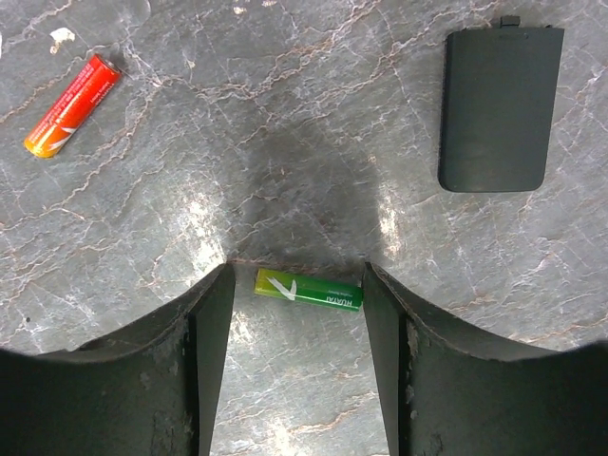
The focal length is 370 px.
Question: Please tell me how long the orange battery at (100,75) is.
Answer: Approximately 1.7in.

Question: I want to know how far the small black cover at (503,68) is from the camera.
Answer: The small black cover at (503,68) sits about 5.1in away.

